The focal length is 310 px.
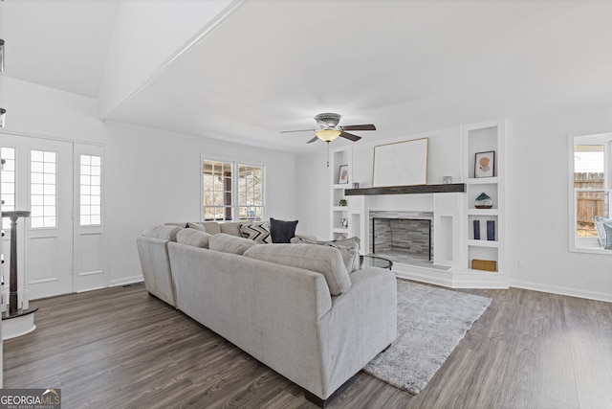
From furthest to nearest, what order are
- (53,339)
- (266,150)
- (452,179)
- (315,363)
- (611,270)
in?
(266,150)
(452,179)
(611,270)
(53,339)
(315,363)

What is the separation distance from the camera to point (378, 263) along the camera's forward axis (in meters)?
4.00

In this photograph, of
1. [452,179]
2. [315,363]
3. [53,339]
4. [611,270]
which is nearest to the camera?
[315,363]

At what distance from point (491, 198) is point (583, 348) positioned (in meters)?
2.63

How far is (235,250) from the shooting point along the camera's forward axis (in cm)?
261

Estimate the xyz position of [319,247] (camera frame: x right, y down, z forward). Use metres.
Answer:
(0.10, 0.30, 2.10)

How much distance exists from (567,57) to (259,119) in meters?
3.54

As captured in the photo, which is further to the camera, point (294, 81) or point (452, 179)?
point (452, 179)

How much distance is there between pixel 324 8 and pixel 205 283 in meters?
2.42

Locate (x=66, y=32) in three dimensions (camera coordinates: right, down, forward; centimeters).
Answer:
(-285, -205, 363)

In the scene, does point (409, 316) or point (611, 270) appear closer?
point (409, 316)

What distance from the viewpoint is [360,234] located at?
6.29 meters

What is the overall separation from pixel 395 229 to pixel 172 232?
4430 mm

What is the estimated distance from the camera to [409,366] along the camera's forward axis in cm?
232

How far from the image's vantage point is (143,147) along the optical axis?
498cm

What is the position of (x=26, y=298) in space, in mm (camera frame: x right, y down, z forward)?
(-2855, 957, 3115)

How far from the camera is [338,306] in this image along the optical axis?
1.95 m

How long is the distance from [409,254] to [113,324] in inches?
195

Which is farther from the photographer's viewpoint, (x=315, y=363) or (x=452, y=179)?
(x=452, y=179)

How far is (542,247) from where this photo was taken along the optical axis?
4.40 meters

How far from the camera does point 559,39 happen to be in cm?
243

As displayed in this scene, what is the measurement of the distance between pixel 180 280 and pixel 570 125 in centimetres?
538

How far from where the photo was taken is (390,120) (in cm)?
463
